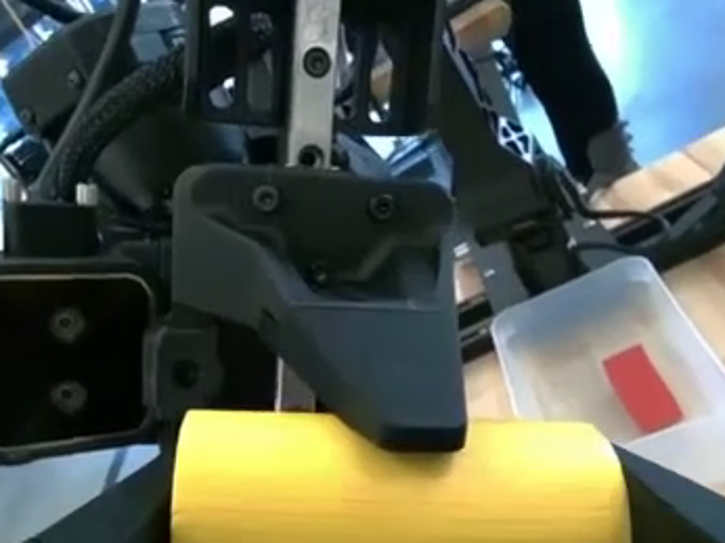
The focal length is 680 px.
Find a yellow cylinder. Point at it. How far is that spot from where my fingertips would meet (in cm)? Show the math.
Where the fingertips would meet: at (377, 482), depth ≈ 11.0 cm
Yellow cylinder: at (338, 533), depth ≈ 8.7 cm
Forward = object depth - fingertip depth = 8.7 - 11.0 = -2.3 cm
Right of the fingertips ≈ -0.7 cm
Down from the fingertips ≈ 0.3 cm
Total distance = √(forward² + right² + down²) = √((-2.3)² + (-0.7)² + 0.3²) = 2.4 cm
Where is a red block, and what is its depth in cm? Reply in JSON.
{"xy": [650, 401], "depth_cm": 48.2}
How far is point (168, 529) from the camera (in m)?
0.090
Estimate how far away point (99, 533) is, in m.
0.077
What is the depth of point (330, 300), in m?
0.111
